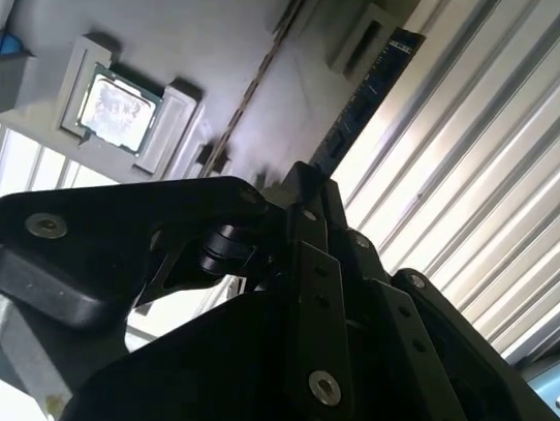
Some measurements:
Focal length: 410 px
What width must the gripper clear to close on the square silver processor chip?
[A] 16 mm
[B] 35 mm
[B] 35 mm

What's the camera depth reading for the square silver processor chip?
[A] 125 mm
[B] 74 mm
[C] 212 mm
[C] 212 mm

